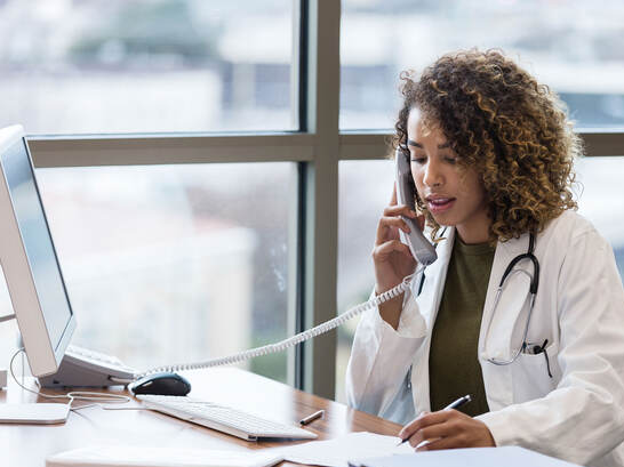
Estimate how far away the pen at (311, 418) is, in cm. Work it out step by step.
Edge pixels: (299, 425), (324, 411)
True span across the line of sight ~ 5.0 cm
Span in pixels = sqrt((324 - 299)**2 + (425 - 411)**2) = 29 px
Focal length ~ 1720 px
Distance = focal length * true span / span in pixels = 1720 * 5.0 / 29 = 296.6 cm
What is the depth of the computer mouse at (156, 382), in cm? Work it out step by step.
Edge pixels: (128, 386), (191, 386)
True span across the line of sight ~ 11.7 cm
Span in pixels = 191 - 128 = 63 px
Distance = focal length * true span / span in pixels = 1720 * 11.7 / 63 = 319.4 cm
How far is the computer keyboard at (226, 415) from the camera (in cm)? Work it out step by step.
Edge pixels: (142, 395), (300, 440)
True span across the line of sight ~ 28.5 cm
Span in pixels = sqrt((300 - 142)**2 + (440 - 395)**2) = 164 px
Distance = focal length * true span / span in pixels = 1720 * 28.5 / 164 = 298.9 cm
